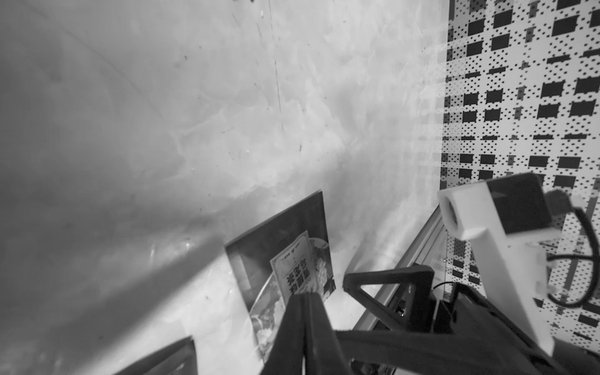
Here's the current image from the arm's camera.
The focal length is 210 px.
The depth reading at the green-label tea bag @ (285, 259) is 14.8 cm.
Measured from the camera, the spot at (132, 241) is 8.7 cm away.
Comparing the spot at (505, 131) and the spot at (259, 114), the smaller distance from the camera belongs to the spot at (259, 114).
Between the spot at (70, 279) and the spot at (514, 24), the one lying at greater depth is the spot at (514, 24).
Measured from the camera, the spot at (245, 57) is 11.0 cm away.
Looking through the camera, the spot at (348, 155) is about 18.8 cm away.
